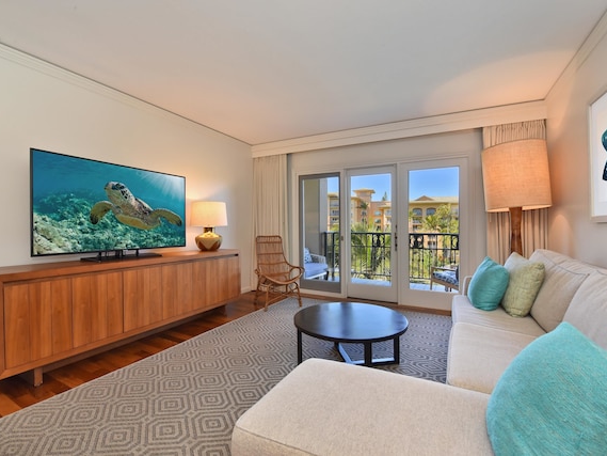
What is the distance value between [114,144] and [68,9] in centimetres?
130

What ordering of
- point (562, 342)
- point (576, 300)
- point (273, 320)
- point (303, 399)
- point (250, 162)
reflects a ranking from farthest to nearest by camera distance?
point (250, 162), point (273, 320), point (576, 300), point (303, 399), point (562, 342)

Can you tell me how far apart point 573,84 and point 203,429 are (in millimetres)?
3694

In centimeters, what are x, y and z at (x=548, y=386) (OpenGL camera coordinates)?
(65, -42, -72)

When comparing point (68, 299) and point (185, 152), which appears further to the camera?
point (185, 152)

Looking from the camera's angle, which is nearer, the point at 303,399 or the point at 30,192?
the point at 303,399

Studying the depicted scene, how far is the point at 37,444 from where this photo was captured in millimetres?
1503

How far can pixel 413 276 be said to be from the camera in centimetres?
382

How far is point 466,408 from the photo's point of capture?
988 millimetres

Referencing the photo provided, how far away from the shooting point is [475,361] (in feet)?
4.53

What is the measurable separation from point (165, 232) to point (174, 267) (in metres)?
0.55

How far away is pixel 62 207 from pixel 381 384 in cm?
276

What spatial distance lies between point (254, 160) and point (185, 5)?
3.08m

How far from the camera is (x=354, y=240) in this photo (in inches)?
167

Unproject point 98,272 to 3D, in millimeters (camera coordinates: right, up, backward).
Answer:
(-1635, -359, -2367)

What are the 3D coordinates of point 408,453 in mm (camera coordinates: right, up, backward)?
(304, -649, -807)

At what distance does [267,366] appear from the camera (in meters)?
2.22

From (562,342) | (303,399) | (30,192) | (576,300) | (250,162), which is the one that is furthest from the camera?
(250,162)

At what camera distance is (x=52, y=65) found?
2510 mm

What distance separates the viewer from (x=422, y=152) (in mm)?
3703

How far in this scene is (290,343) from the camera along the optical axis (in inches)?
104

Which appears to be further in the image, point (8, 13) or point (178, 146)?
point (178, 146)

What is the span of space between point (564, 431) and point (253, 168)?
4.74m
